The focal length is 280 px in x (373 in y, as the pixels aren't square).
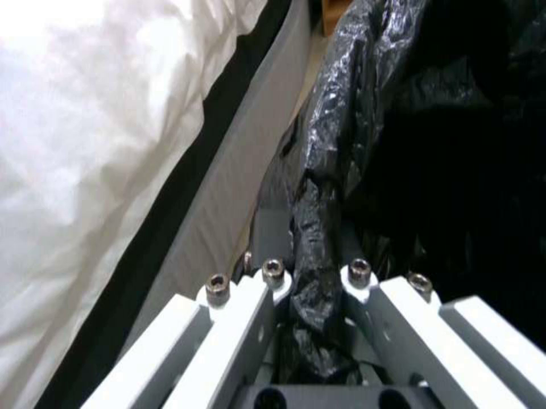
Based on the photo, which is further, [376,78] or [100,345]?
[100,345]

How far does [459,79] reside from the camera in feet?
0.559

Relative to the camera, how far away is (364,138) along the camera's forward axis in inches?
4.95

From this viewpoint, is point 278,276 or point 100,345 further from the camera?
point 100,345

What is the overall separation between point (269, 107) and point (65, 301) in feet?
2.166

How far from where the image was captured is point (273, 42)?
3.038 feet

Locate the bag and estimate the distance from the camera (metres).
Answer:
(316, 238), 0.099 metres

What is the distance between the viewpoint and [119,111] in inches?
12.01

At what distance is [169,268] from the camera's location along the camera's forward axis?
470 mm

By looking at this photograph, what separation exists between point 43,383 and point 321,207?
1.010 feet

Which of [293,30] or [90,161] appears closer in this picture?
[90,161]

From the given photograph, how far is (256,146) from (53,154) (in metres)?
0.545

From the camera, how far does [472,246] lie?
22.3 cm

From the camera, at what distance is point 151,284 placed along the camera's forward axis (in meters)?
0.438

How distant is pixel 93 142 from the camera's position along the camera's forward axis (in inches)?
10.86

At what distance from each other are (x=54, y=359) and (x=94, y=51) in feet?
0.774

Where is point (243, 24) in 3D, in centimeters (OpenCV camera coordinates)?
(-6.5, -30.5, 62.6)

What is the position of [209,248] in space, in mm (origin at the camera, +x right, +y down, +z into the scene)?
(-130, 68, 573)
